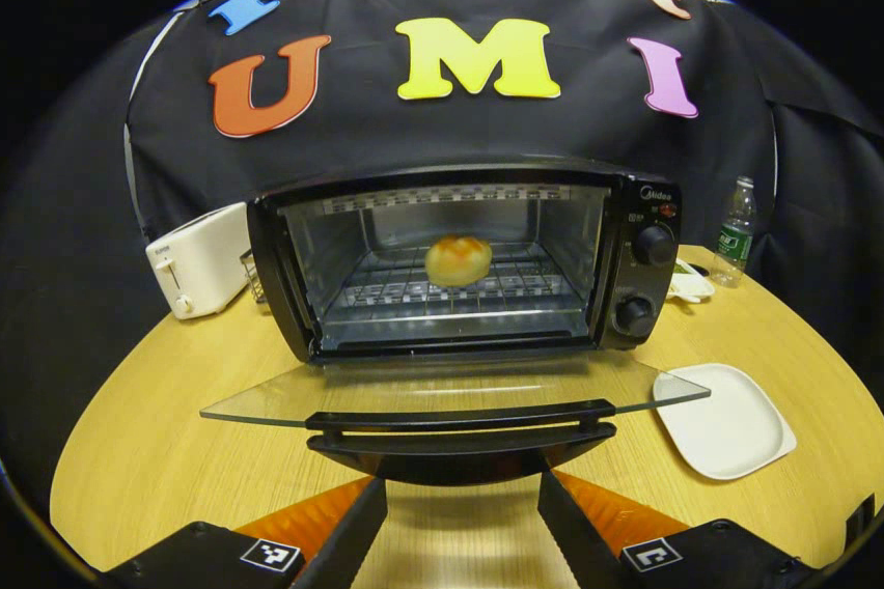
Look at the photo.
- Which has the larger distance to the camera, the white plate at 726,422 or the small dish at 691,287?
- The small dish
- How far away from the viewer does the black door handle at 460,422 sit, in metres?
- 0.116 m
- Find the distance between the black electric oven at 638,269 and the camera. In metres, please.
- 0.220 m
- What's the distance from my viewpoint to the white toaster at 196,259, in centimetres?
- 33.8 cm
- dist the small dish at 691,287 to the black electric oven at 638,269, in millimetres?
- 226 mm
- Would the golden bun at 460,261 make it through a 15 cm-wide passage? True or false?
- True
